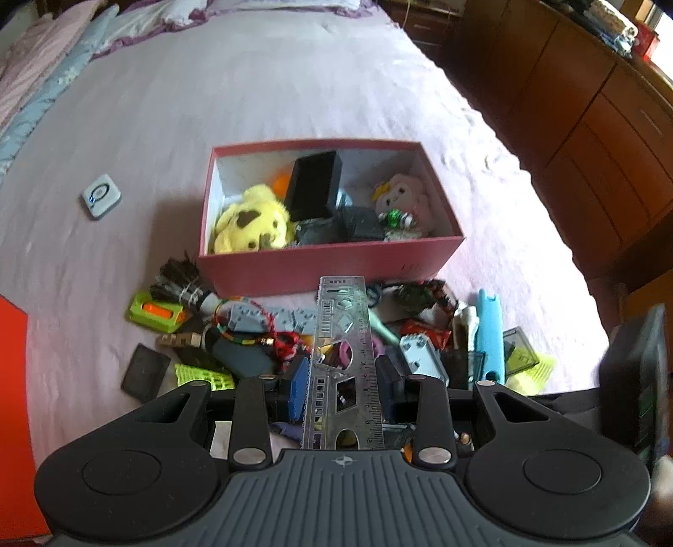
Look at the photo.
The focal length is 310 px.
| which farther pixel (189, 189) vs pixel (409, 102) | Pixel (409, 102) |
| pixel (484, 226) ↔ pixel (444, 256) distance | 0.17m |
| distance from pixel (189, 189) to pixel (409, 102) | 0.50m |
| point-to-point distance pixel (486, 364)–pixel (593, 231) | 1.14m |
| camera range to pixel (515, 348) | 0.35m |
